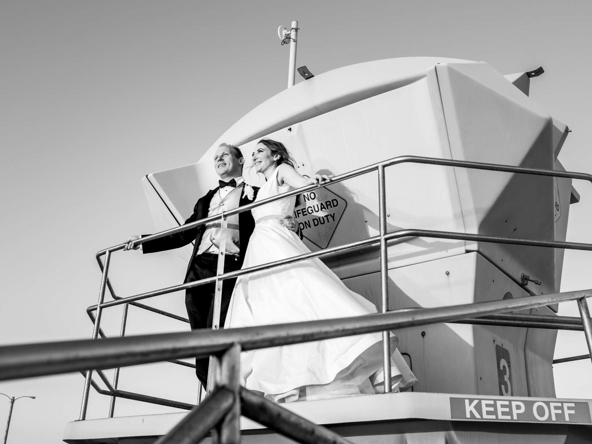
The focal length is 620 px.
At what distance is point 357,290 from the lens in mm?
4573

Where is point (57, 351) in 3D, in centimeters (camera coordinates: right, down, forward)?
(-35, 19, 92)

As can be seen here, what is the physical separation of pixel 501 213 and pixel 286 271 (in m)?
1.54

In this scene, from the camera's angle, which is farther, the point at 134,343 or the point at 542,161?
the point at 542,161

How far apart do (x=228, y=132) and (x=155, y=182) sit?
2.62 ft

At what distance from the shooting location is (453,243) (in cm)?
414

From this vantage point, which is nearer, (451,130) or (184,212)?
(451,130)

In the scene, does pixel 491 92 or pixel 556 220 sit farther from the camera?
pixel 556 220

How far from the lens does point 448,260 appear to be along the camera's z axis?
4127 mm

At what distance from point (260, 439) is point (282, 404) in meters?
0.23

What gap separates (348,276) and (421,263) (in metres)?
0.63

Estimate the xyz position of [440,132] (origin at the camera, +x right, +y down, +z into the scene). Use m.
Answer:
(0.98, -0.60, 4.12)

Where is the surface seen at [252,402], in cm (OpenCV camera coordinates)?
(-8, 32, 112)

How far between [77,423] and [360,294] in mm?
2071

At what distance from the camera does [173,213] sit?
5.59m

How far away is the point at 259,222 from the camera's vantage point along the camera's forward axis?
4.44 metres

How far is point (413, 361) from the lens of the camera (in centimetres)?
410

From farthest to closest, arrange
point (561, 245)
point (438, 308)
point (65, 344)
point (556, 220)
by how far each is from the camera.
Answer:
1. point (556, 220)
2. point (561, 245)
3. point (438, 308)
4. point (65, 344)

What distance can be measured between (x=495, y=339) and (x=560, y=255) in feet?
4.64

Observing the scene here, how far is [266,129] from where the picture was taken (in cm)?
506

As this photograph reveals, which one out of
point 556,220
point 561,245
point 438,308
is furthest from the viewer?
point 556,220

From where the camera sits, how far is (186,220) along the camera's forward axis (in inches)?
215

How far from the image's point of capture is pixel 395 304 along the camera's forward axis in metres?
4.31
